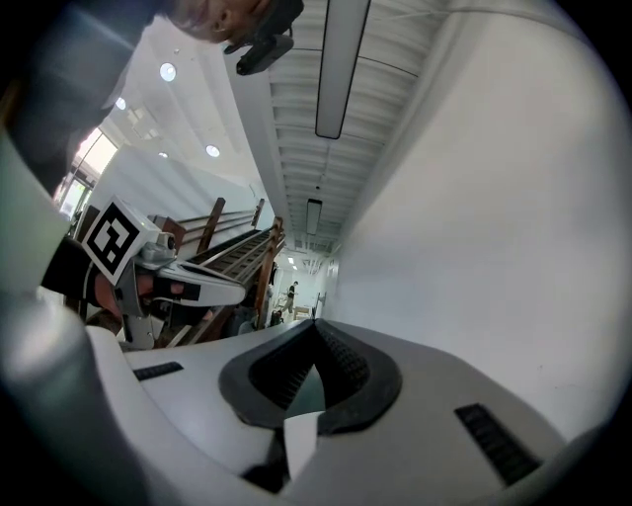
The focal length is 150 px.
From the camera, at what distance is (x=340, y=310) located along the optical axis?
6.580ft

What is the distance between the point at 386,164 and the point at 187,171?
292.9 cm

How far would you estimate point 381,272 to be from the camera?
1053 millimetres

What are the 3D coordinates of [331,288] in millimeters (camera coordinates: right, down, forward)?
(317, 784, 2958)

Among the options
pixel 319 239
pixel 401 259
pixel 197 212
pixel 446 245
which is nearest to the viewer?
pixel 446 245

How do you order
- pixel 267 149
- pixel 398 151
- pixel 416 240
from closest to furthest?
pixel 416 240
pixel 398 151
pixel 267 149

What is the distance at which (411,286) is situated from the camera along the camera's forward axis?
2.219 feet

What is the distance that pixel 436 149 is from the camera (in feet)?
1.760

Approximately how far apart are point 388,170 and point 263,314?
9.909 ft

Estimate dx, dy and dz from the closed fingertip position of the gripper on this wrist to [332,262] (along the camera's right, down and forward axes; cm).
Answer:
(39.2, 24.7, 332.0)

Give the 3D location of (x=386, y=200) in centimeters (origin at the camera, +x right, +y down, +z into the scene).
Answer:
(59.1, -41.1, 114.2)

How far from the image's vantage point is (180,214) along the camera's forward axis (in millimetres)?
2037

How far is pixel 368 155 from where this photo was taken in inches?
55.81

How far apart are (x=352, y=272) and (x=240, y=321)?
5.176 ft

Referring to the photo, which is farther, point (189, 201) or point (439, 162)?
point (189, 201)

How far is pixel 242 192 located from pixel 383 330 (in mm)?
4374

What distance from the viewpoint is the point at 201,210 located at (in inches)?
100.86

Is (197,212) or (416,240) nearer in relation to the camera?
(416,240)

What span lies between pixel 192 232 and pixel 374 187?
3204mm

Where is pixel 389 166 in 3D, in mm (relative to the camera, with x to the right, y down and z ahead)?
(645, -723, 1127)

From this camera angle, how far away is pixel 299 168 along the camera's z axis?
1805 millimetres

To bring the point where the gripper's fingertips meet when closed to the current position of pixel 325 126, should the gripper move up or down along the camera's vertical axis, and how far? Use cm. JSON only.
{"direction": "up", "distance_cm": 93.6}

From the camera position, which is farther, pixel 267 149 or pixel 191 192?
pixel 191 192

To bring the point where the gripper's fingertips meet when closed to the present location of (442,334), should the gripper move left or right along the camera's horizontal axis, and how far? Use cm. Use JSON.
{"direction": "right", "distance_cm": 47.3}

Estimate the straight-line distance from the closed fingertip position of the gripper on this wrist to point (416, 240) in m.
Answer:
0.801

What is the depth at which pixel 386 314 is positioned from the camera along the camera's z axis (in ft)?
2.781

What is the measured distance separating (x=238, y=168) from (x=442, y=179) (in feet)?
10.488
